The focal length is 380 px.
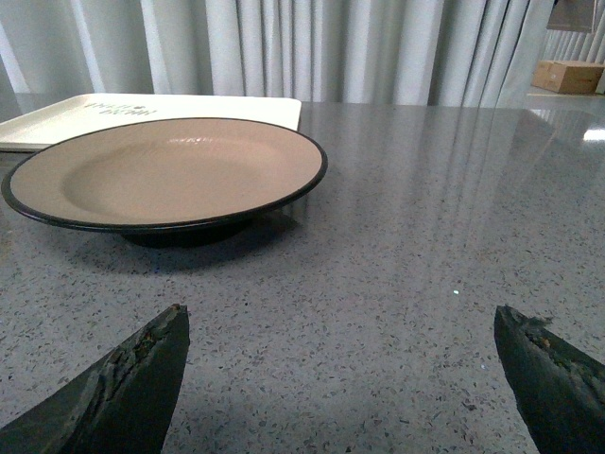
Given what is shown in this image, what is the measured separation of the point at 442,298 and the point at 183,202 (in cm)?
19.2

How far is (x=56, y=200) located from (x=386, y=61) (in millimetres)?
615

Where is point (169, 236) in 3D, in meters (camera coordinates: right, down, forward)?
(-0.098, 0.004, 0.277)

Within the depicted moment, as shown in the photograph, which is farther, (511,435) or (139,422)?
(511,435)

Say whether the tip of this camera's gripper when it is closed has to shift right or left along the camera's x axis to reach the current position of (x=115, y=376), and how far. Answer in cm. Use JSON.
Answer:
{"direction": "left", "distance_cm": 4.3}

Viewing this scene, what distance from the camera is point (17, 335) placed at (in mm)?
192

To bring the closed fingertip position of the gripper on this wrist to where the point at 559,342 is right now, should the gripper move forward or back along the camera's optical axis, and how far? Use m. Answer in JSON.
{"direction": "back", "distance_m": 0.017}

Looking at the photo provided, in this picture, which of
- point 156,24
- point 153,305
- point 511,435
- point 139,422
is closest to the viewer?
point 139,422

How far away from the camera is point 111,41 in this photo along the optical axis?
0.650 meters

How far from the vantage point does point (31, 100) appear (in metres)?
0.672

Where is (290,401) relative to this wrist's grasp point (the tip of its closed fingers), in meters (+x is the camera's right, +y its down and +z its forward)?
(-0.013, 0.051, 0.061)

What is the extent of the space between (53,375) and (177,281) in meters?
0.080

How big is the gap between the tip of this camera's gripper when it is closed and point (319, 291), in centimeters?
12.6

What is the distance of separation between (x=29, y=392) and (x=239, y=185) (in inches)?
7.59

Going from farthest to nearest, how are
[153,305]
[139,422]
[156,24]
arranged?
[156,24]
[153,305]
[139,422]

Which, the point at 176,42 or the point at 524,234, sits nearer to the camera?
the point at 524,234

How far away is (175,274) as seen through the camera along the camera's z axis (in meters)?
0.237

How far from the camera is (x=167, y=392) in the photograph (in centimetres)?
9.1

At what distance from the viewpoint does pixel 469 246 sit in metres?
0.273

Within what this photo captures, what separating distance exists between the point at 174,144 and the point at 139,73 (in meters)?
0.443

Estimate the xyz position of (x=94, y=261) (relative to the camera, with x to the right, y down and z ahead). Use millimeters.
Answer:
(-139, 20, 249)

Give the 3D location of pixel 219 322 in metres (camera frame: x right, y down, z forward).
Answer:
(-0.045, 0.049, 0.202)

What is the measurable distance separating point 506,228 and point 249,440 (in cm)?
25.3

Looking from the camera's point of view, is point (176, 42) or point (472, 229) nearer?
point (472, 229)

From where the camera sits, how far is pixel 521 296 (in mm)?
225

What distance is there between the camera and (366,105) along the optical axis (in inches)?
26.80

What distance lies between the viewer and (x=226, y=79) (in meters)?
0.677
